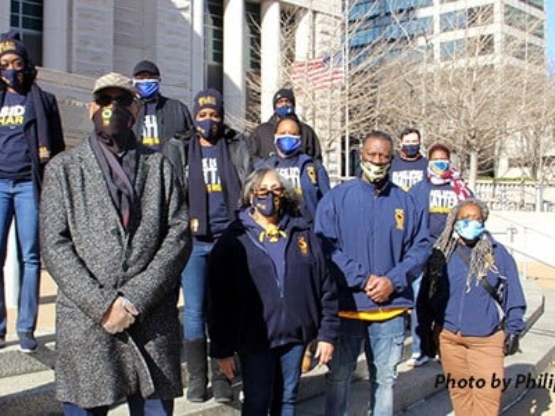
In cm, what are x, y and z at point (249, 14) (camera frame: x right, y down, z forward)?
(-134, -911, 3426)

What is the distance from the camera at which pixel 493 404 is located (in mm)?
5325

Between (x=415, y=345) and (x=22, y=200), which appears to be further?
(x=415, y=345)

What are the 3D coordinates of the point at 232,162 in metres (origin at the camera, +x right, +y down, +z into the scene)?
(-0.33, -0.33, 5.32)

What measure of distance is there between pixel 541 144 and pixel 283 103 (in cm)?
3819

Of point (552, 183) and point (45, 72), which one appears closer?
point (45, 72)

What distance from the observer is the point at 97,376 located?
3302 millimetres

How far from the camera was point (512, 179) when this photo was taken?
4730 cm

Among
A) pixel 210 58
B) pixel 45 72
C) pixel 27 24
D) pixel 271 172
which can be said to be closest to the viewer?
pixel 271 172

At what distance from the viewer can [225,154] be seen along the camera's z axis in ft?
17.4

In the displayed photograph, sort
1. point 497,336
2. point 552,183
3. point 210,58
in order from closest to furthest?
point 497,336
point 210,58
point 552,183

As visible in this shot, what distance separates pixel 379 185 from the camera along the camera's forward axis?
508cm

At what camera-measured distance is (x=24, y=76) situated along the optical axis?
4978 mm

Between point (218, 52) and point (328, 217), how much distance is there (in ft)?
96.5

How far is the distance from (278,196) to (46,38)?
23085 millimetres

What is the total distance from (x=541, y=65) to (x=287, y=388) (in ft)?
109

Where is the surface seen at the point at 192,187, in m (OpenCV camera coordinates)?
(-0.61, -0.14, 5.20)

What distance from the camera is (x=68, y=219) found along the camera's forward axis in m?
3.44

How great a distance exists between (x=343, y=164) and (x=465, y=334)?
32.3 metres

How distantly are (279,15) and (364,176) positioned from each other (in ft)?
98.2

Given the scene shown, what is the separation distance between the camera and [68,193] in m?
3.47

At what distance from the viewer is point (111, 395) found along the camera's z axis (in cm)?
330

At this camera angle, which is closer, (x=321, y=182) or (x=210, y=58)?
(x=321, y=182)
